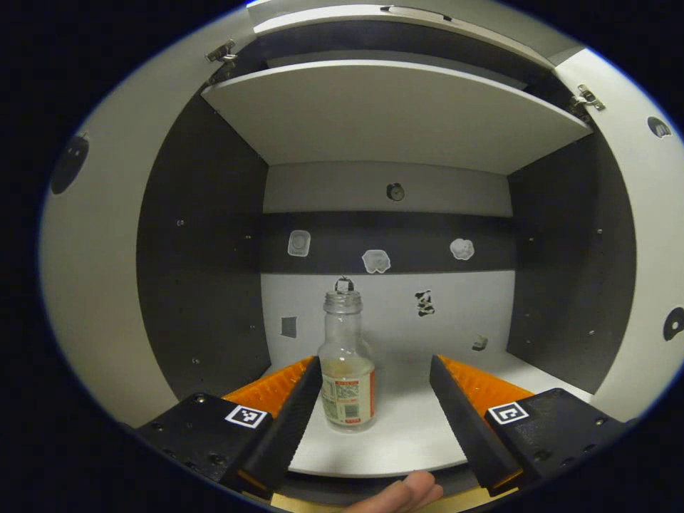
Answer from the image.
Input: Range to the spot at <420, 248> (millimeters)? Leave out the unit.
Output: 363
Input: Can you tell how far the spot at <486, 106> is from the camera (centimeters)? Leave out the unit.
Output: 16.8
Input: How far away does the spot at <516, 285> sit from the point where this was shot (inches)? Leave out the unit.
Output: 13.6
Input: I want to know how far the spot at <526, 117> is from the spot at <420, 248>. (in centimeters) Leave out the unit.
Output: 29.1
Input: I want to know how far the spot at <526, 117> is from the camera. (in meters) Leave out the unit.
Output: 0.158
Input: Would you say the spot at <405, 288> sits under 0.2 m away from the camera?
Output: No.
